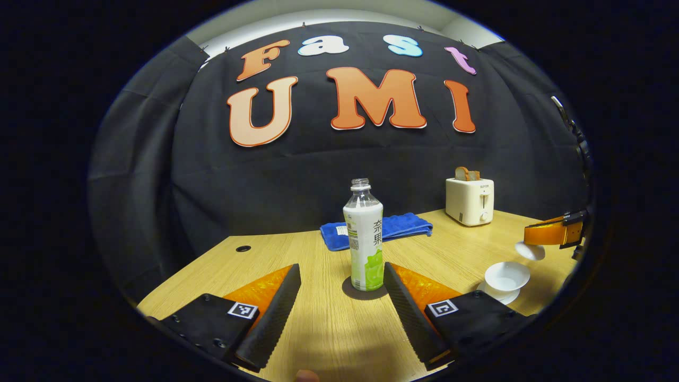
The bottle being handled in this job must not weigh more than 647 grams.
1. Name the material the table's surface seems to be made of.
It seems to be made of pale wood or a wood-look laminate.
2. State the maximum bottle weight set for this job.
The maximum bottle weight is 647 grams.
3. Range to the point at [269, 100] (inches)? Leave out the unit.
20.3
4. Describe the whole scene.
A fisheye view shows a table with a drink bottle, a blue towel, a cream toaster and a white bowl on it. Behind it hangs a black curtain with large colourful letters spelling "Fast UMI".
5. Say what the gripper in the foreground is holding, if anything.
It doesn't appear to be holding anything, as its jaws are open.
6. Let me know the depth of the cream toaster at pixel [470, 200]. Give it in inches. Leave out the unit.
16.9
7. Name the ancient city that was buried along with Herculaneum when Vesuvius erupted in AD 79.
Pompeii
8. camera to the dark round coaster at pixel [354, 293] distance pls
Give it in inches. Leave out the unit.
10.3
